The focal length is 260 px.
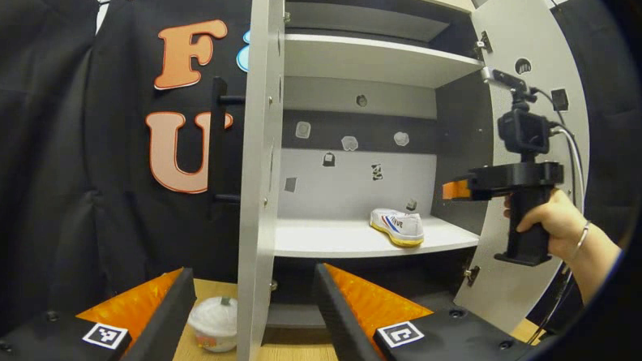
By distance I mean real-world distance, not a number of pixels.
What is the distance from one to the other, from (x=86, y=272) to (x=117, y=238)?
20.1 cm

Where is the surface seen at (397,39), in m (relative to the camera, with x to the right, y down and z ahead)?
(0.283, -0.496, 0.707)

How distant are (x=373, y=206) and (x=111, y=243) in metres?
0.884

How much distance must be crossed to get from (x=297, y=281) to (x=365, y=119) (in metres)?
0.529

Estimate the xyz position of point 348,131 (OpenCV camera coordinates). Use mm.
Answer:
(78, -147, 698)

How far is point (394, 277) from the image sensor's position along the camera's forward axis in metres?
0.701

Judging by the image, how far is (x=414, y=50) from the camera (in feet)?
1.540

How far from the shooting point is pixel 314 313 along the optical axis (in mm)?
514

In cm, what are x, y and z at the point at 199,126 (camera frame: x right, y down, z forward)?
(-38.5, -19.5, 74.2)

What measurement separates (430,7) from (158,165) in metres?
1.003

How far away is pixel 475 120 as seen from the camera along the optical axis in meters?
0.556

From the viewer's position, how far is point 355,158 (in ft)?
2.336

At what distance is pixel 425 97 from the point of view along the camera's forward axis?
2.329 feet

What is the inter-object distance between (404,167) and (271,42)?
0.608 metres

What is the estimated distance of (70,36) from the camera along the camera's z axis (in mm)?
485

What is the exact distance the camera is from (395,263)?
784 mm

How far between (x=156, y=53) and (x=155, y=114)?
296 millimetres

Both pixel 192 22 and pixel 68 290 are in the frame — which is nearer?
pixel 68 290

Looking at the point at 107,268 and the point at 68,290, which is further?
the point at 107,268

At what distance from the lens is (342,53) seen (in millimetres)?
499
